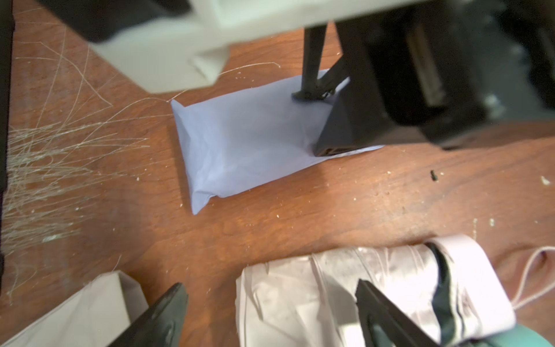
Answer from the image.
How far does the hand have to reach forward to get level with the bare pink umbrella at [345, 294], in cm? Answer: 0.8cm.
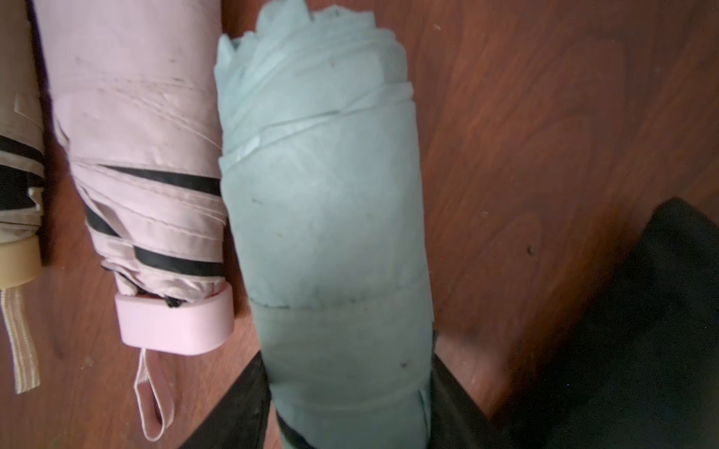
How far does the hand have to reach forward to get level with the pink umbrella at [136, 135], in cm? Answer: 2.7cm.
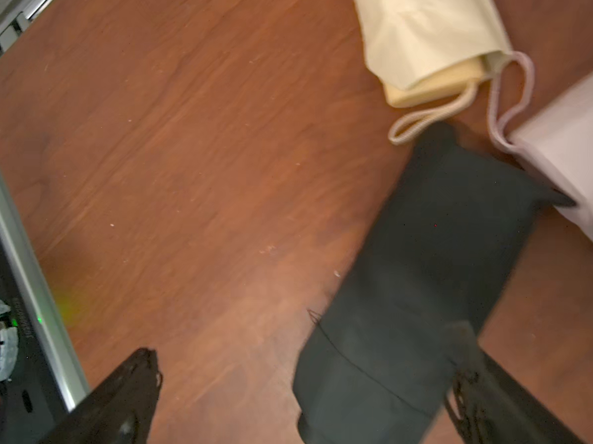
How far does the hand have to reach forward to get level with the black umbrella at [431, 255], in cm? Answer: 7.1cm.
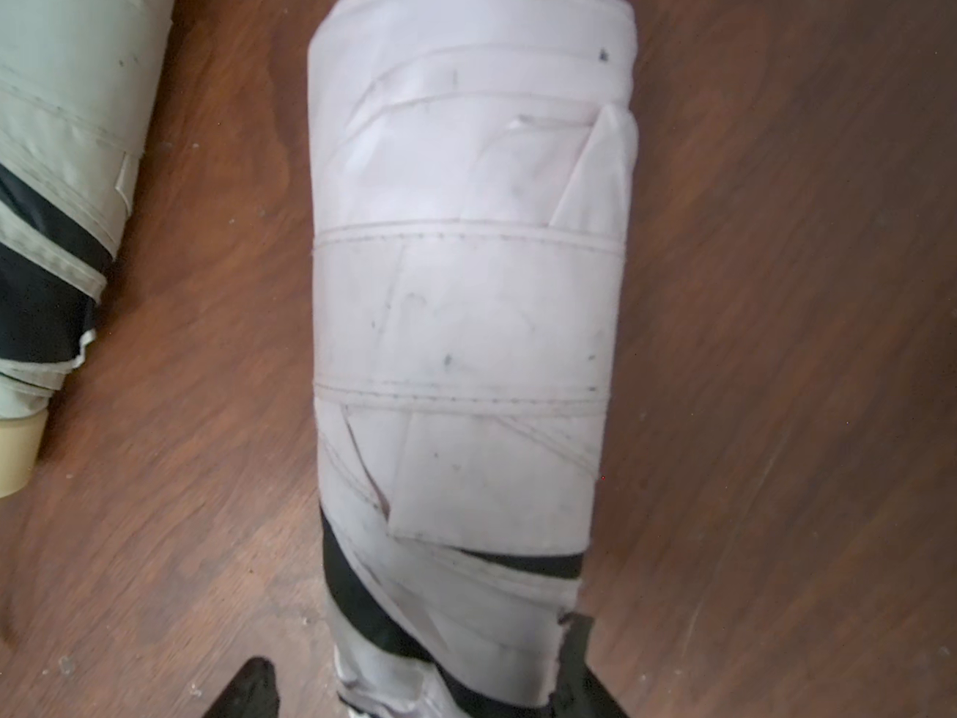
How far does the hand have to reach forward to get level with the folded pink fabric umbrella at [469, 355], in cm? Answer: 1.7cm.
